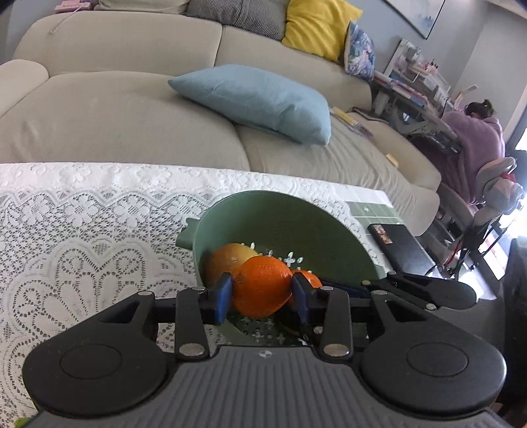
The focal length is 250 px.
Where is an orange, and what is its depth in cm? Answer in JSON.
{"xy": [262, 281], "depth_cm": 14.4}
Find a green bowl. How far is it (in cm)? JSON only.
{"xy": [282, 223], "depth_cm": 31.3}
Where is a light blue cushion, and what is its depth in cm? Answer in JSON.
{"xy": [259, 98], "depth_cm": 56.9}
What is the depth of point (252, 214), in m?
0.291
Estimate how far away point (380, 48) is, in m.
1.233
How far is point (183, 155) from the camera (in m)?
0.444
